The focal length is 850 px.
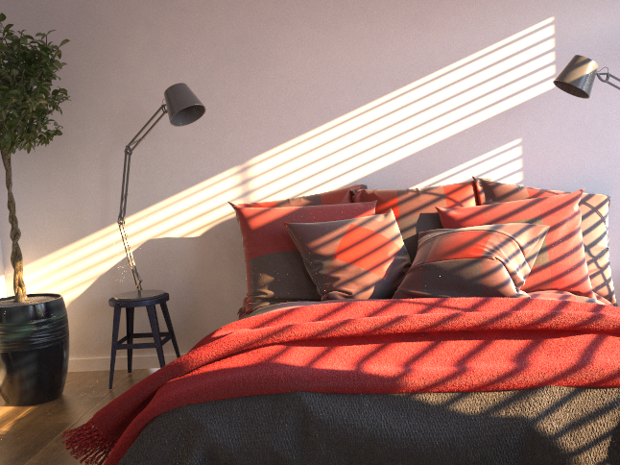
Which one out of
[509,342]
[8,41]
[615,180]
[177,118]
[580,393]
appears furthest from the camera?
[8,41]

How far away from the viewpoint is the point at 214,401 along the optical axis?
9.16ft

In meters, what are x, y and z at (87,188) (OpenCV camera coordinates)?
(-1.30, -0.25, 5.06)

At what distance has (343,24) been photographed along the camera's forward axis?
189 inches

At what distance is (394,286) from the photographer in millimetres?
4049

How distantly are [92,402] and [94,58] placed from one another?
195 cm

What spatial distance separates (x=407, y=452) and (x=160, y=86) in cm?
303

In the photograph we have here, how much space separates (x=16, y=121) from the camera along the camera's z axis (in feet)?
14.0

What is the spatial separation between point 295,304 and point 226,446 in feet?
4.38

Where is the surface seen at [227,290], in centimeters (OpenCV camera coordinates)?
(-48, 34, 503)

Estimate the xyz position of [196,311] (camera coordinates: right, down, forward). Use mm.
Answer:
(-676, 472, 5062)

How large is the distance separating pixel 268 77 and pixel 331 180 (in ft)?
2.23

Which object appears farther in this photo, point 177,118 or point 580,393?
point 177,118

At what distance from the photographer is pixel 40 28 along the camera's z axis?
4991 millimetres

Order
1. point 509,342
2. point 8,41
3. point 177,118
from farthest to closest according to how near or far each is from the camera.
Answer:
point 8,41
point 177,118
point 509,342

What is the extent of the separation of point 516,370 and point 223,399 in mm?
960

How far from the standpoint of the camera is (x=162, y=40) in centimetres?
492

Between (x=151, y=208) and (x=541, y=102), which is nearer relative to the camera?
(x=541, y=102)

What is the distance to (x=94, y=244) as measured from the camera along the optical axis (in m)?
5.09

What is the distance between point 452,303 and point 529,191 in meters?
1.50

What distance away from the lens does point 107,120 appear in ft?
16.4

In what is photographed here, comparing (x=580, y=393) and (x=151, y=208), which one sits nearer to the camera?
(x=580, y=393)

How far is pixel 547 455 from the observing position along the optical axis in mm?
2548
